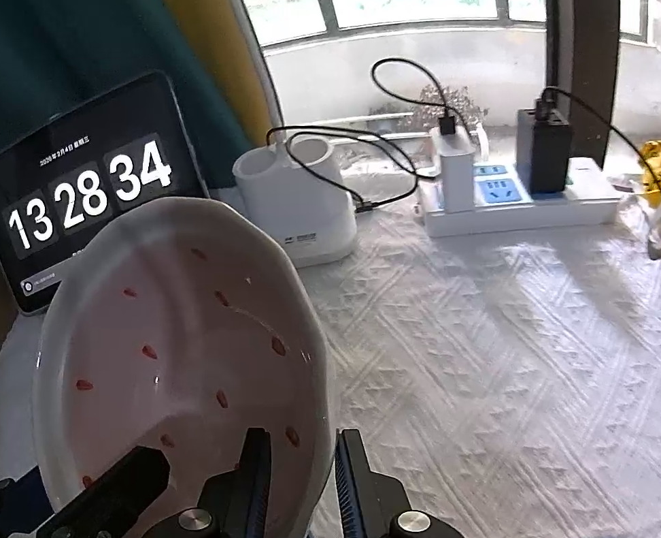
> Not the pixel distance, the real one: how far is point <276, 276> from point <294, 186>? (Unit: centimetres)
24.0
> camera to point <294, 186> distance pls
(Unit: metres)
0.347
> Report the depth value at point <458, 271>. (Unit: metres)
0.318
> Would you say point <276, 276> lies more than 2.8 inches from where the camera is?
Yes
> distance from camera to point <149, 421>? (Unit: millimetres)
148
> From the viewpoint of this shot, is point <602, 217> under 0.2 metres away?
No
